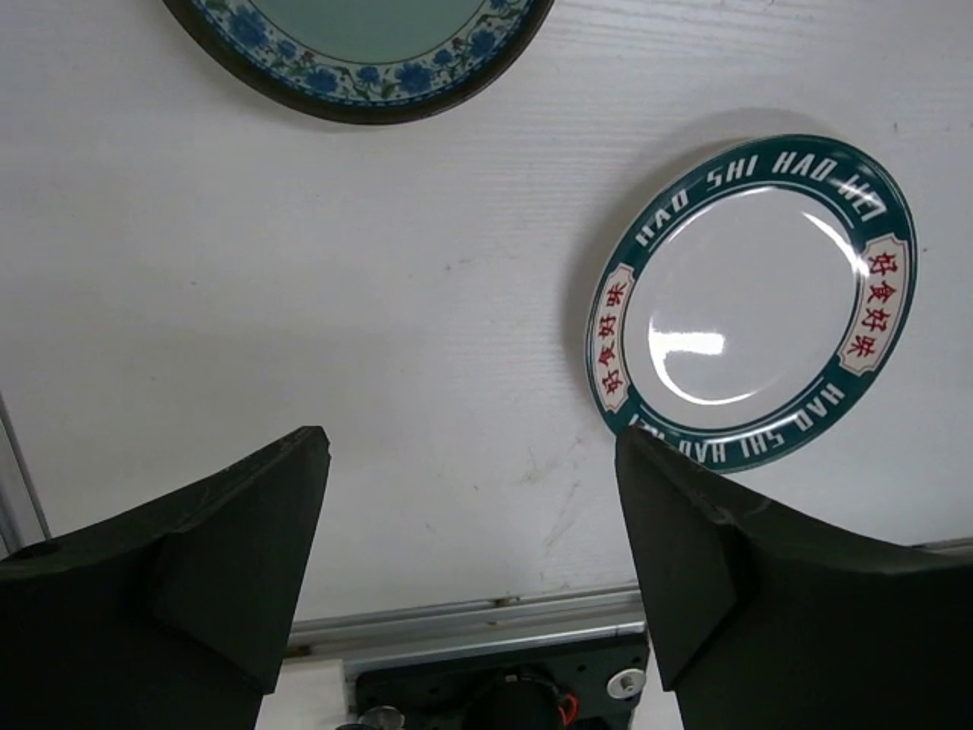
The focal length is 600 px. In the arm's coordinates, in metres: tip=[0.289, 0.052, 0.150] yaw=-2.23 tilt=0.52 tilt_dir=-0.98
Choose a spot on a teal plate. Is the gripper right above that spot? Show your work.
Teal plate: pixel (356, 61)
Where the gripper would land: (425, 294)
Gap right in the picture ≈ -0.022 m
Gap up in the picture ≈ 0.095 m
Picture right, in the arm's axes = (cos(yaw), sin(yaw)) = (cos(-2.23), sin(-2.23)) = (-0.612, -0.790)
Picture up, in the arm's axes = (-sin(yaw), cos(yaw)) = (0.790, -0.612)
Move = gap right · picture right + gap up · picture up = -0.022 · (-0.612, -0.790) + 0.095 · (0.790, -0.612) = (0.089, -0.041) m
Target = tip + move = (0.289, 0.052) + (0.089, -0.041) = (0.378, 0.011) m
Length of the move = √(0.089² + (-0.041)²) = 0.098 m
Lined up (within 0.02 m)? 0.098 ≥ 0.02, so no
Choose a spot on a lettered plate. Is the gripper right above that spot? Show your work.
Lettered plate: pixel (754, 295)
Where the gripper would land: (425, 294)
Gap right in the picture ≈ 0.167 m
Gap up in the picture ≈ -0.010 m
Picture right, in the arm's axes = (cos(yaw), sin(yaw)) = (cos(-2.23), sin(-2.23)) = (-0.612, -0.790)
Picture up, in the arm's axes = (-sin(yaw), cos(yaw)) = (0.790, -0.612)
Move = gap right · picture right + gap up · picture up = 0.167 · (-0.612, -0.790) + (-0.010) · (0.790, -0.612) = (-0.110, -0.126) m
Target = tip + move = (0.289, 0.052) + (-0.110, -0.126) = (0.179, -0.074) m
Length of the move = √((-0.110)² + (-0.126)²) = 0.167 m
Lined up (within 0.02 m)? 0.167 ≥ 0.02, so no
